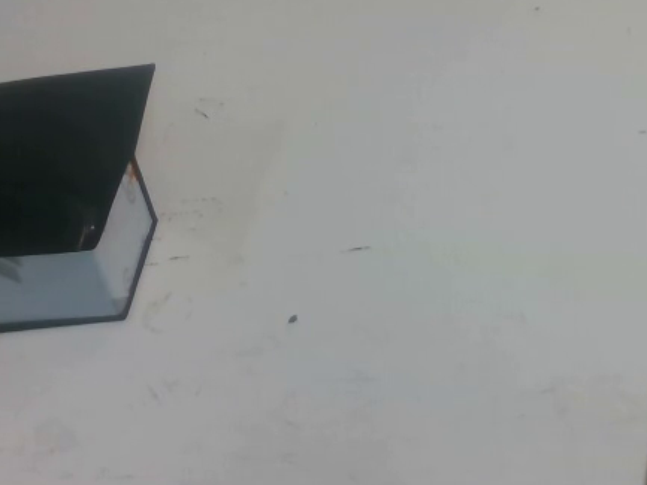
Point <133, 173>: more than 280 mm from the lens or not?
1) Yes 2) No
1
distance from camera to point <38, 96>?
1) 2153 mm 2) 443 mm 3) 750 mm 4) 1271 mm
2
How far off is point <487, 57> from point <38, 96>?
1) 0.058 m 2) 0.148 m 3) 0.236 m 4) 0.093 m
3
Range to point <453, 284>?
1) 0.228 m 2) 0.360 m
2
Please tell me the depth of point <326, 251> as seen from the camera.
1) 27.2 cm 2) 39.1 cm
2
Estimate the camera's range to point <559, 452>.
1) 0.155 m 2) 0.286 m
2
